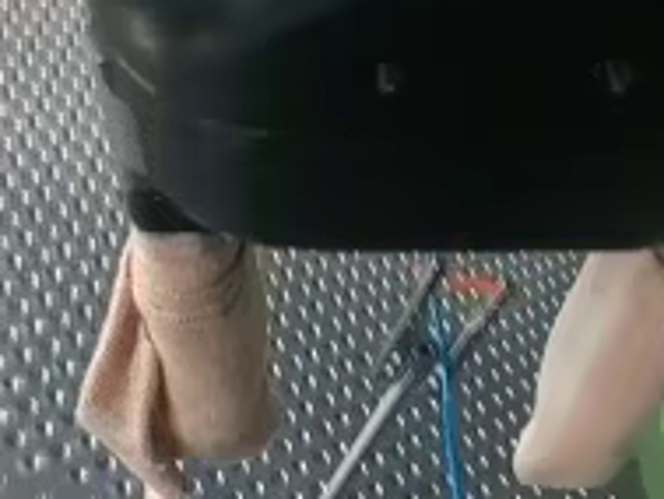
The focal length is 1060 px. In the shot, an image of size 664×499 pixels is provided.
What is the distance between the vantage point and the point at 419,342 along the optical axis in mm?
410

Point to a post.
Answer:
(377,412)

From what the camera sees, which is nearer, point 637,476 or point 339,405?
point 339,405

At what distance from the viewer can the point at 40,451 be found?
462mm

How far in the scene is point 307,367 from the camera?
22.16 inches

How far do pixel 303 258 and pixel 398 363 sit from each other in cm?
22.0

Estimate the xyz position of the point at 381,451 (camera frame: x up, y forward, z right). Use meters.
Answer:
(-0.103, 0.536, 0.025)

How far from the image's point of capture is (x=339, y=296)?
0.617m

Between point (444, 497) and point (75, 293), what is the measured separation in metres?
0.213

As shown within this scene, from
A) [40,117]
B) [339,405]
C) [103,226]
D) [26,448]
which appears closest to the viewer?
[26,448]

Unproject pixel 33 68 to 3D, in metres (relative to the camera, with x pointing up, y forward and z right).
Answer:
(0.110, 0.672, -0.183)

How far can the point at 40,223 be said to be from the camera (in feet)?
1.871

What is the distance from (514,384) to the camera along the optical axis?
0.615 meters

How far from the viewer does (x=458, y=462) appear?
0.549 meters

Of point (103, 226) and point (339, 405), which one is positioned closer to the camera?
point (339, 405)

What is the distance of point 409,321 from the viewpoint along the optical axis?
1.311ft

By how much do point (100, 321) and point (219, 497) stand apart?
11.4cm

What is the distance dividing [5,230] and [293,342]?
160 millimetres
